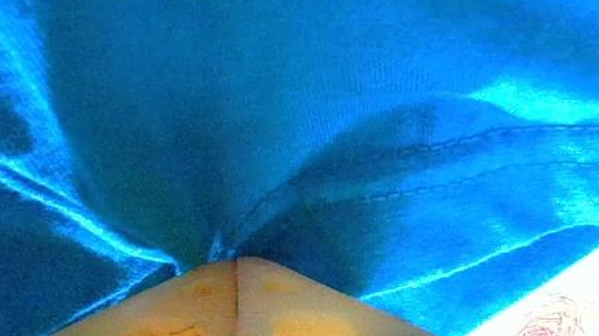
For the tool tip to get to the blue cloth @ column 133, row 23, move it 1 cm to the left, 5 cm up and 0 cm back.
